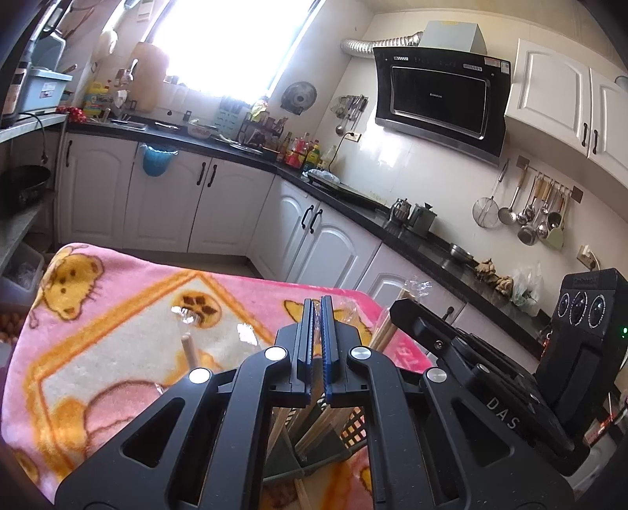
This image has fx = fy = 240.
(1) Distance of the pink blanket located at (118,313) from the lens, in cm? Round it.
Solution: 27 centimetres
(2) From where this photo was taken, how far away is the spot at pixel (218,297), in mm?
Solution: 428 millimetres
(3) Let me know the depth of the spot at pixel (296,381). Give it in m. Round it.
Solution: 0.07 metres
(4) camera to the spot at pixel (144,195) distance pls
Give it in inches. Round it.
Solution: 38 inches
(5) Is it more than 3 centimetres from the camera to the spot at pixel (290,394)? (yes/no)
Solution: Yes
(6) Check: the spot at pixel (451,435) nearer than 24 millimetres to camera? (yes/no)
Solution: No
